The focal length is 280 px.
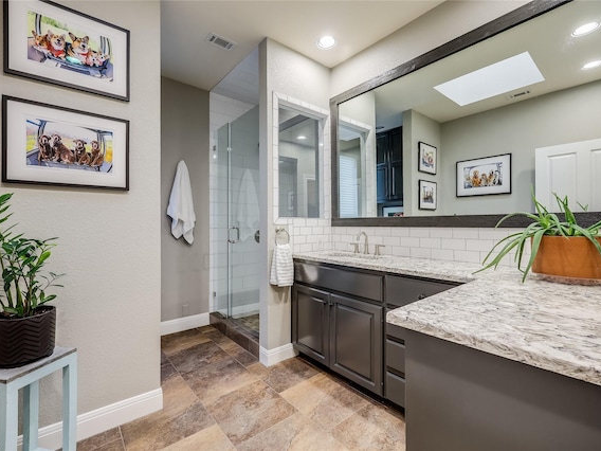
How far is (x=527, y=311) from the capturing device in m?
0.80

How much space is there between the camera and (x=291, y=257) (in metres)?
2.36

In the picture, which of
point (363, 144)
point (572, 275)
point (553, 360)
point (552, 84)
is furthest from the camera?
point (363, 144)

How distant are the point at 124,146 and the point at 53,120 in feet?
1.09

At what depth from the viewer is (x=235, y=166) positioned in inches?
126

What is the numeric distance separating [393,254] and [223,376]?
168 cm

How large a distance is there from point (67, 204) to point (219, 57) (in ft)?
6.47

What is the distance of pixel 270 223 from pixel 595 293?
189 cm

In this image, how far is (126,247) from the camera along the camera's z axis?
1649 millimetres

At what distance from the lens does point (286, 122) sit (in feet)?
8.32

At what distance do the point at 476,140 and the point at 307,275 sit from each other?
1560 millimetres

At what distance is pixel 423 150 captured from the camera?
2186 mm

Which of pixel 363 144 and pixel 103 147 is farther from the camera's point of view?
pixel 363 144

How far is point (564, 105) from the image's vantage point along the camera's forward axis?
1.60 meters

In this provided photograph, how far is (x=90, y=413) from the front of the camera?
1513mm

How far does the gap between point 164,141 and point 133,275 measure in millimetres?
1791

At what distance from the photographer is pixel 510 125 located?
1.79m

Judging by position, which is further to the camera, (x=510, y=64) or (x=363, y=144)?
(x=363, y=144)

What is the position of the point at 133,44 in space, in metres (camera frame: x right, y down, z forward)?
(-1.04, -1.12, 1.69)

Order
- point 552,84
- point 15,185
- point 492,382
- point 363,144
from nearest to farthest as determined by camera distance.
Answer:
point 492,382 → point 15,185 → point 552,84 → point 363,144

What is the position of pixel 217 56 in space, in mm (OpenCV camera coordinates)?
(-800, -1618, 2630)

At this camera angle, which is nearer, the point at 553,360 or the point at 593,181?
the point at 553,360

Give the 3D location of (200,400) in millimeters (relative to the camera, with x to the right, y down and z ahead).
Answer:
(-667, 1160, 1821)
